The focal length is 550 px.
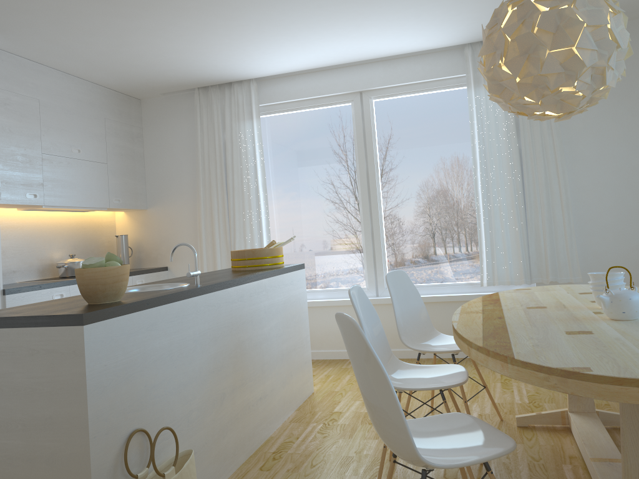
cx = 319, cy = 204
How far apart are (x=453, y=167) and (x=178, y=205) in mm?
2745

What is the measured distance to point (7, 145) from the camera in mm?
4078

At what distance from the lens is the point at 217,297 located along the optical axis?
2.76 meters

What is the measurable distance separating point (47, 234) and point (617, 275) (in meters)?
4.46

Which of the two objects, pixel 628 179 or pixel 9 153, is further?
pixel 628 179

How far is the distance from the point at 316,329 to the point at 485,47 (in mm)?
3360

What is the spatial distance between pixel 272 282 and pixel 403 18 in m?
2.17

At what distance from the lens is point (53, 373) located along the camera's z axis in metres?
1.86

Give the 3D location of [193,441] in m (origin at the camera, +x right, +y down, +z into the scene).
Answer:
(-0.55, 1.04, 2.42)

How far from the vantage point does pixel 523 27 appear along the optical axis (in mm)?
2304

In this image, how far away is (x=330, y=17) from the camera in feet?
13.0

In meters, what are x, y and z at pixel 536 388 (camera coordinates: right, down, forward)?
(1.47, 1.25, 3.75)

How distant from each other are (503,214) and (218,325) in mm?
2823

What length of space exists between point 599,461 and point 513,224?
2.46 meters

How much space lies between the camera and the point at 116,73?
4.87m

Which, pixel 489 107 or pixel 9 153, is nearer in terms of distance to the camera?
pixel 9 153

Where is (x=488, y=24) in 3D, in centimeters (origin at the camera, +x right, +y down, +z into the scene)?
(77, -82, 252)

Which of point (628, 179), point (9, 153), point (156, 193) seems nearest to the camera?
point (9, 153)

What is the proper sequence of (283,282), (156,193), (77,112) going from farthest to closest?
1. (156,193)
2. (77,112)
3. (283,282)

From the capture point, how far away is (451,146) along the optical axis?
16.3 ft

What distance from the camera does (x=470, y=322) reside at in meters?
2.37

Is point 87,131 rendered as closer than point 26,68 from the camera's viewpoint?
No

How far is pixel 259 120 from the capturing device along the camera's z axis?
537cm
